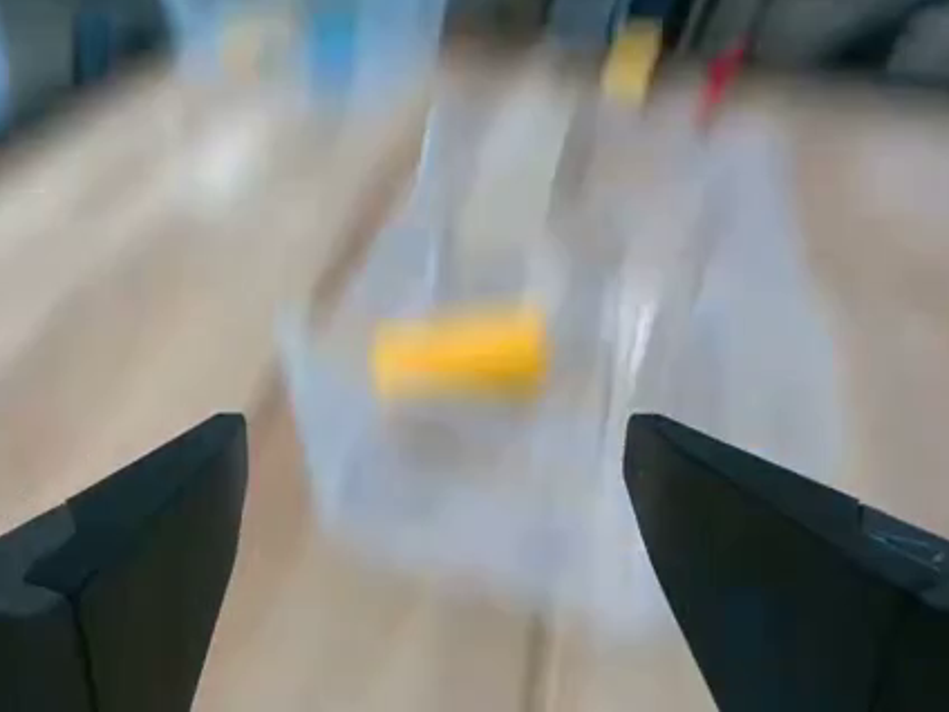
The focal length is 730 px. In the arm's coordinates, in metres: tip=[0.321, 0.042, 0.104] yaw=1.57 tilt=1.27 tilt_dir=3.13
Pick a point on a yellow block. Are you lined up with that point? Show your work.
Yellow block: at (459, 350)
Where the gripper would land if lowered vertically: below the picture
Offset right in the picture: about 0.023 m
Offset up in the picture: about 0.122 m
Picture right, in the arm's axes = (cos(yaw), sin(yaw)) = (cos(1.57), sin(1.57)) = (0.001, 1.000)
Picture up, in the arm's axes = (-sin(yaw), cos(yaw)) = (-1.000, 0.001)
Move = offset right * picture right + offset up * picture up = 0.023 * (0.001, 1.000) + 0.122 * (-1.000, 0.001) = (-0.122, 0.023) m
Target = tip + move = (0.321, 0.042) + (-0.122, 0.023) = (0.199, 0.065) m
Length of the move = sqrt((-0.122)^2 + 0.023^2) = 0.124 m
Lined up (within 0.02 m)? 0.124 >= 0.02, so no
